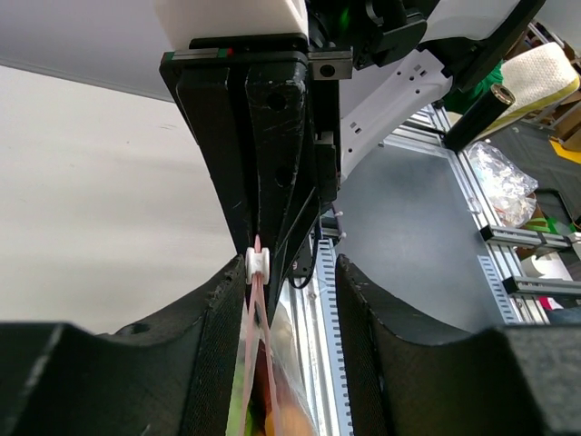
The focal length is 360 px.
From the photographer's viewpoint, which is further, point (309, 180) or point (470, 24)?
point (470, 24)

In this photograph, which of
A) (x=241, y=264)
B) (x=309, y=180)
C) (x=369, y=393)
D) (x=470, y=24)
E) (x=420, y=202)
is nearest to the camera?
(x=369, y=393)

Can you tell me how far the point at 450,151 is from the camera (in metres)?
0.928

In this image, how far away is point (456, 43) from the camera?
40.0 cm

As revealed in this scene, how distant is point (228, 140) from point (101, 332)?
14.59 inches

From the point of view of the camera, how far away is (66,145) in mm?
523

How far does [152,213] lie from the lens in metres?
0.513

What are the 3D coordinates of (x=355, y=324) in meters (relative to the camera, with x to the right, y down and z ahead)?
(0.017, 0.029, 0.098)

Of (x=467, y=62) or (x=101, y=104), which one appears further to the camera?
(x=101, y=104)

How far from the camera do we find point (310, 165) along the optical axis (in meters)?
0.179

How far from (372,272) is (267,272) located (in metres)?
0.459

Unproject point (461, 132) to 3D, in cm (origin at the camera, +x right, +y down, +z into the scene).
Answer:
(42.5, -22.4, 89.3)

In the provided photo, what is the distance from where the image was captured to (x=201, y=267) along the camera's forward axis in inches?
19.48

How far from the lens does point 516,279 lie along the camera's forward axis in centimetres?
69.7

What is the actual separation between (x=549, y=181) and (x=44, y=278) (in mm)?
3555

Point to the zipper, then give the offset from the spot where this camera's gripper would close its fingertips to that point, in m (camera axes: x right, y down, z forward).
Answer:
(258, 265), offset (-0.015, 0.004, 0.020)

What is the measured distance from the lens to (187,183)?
56.4 centimetres

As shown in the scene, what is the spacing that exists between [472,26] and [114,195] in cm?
49.0
